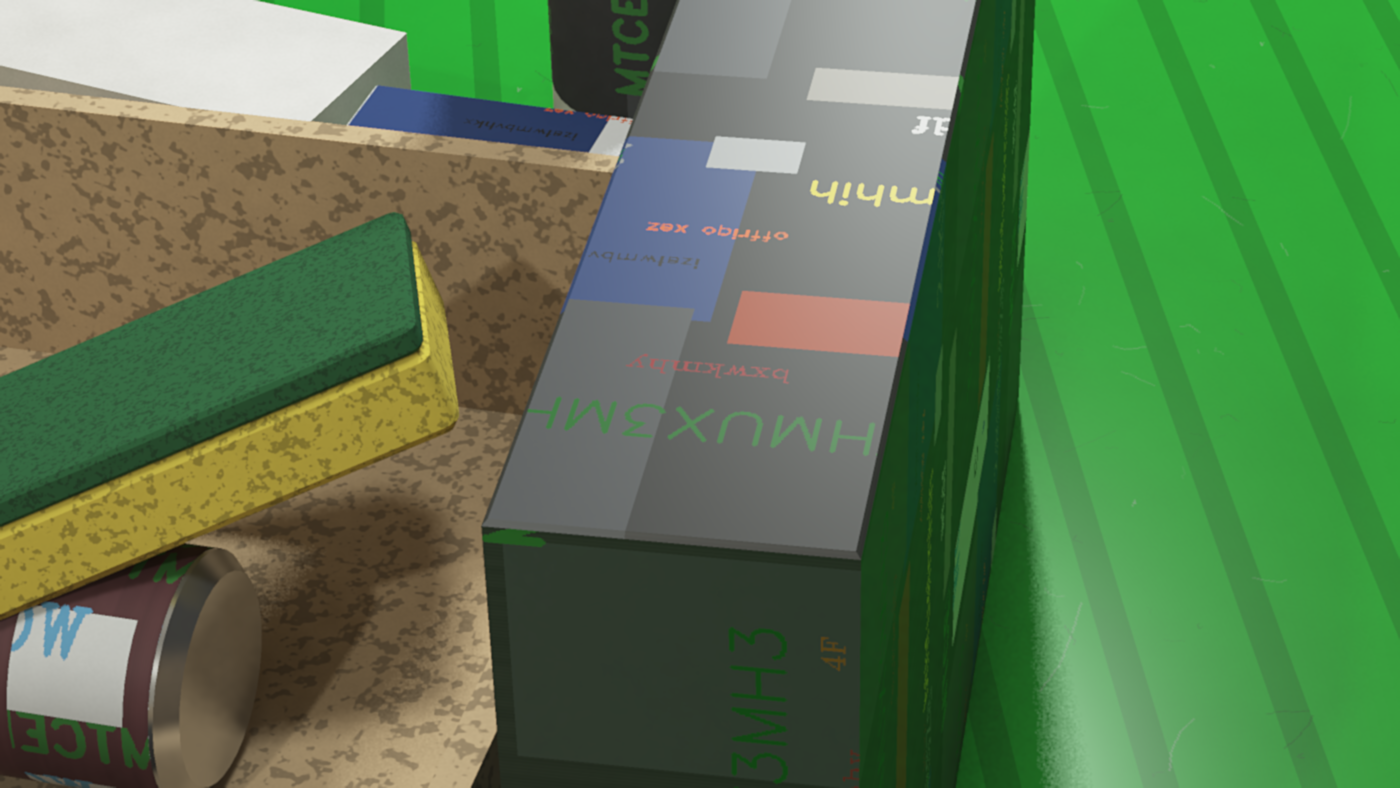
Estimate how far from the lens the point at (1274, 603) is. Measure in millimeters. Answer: 732
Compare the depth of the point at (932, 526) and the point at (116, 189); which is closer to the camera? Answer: point at (932, 526)
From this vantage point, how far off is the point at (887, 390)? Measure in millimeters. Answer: 480
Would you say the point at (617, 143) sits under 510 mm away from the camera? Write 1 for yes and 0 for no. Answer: 0
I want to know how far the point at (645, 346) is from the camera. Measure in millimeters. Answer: 490
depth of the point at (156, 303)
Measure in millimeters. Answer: 802
